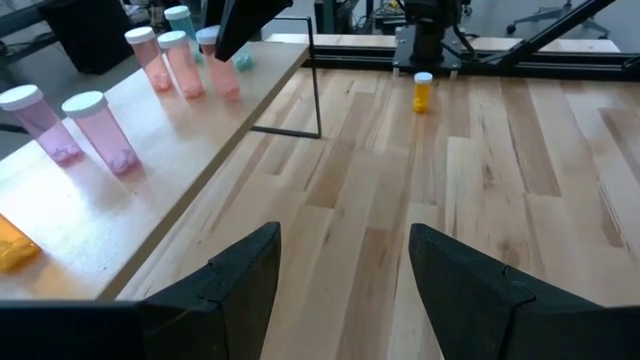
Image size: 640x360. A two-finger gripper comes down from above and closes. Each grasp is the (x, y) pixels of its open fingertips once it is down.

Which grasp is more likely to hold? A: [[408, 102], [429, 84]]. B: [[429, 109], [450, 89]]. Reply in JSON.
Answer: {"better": "A", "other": "misses"}

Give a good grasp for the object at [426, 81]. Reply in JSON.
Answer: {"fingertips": [[406, 93], [435, 95]]}

